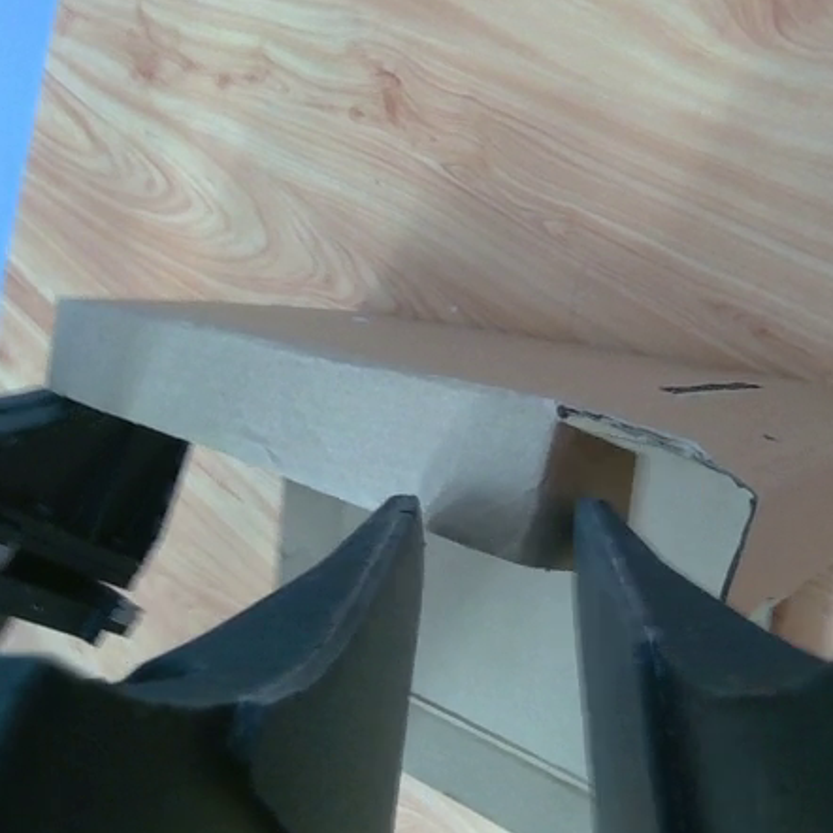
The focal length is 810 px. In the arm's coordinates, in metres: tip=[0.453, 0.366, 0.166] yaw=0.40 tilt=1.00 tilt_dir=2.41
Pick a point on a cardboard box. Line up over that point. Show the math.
Cardboard box: pixel (490, 423)
Where the gripper would land: (475, 513)
Error right in the image ≈ 0.003 m
Error up in the image ≈ 0.016 m
Image right, in the arm's axes = (cos(yaw), sin(yaw)) = (cos(0.40), sin(0.40)) = (0.921, 0.389)
Image up, in the arm's axes = (-sin(yaw), cos(yaw)) = (-0.389, 0.921)
Move = error right × image right + error up × image up = 0.003 × (0.921, 0.389) + 0.016 × (-0.389, 0.921) = (-0.003, 0.016) m
New position = tip + move = (0.453, 0.366) + (-0.003, 0.016) = (0.450, 0.382) m
Distance to move = √((-0.003)² + 0.016²) = 0.016 m
Lined up to begin with (within 0.02 m)? 0.016 < 0.02, so yes
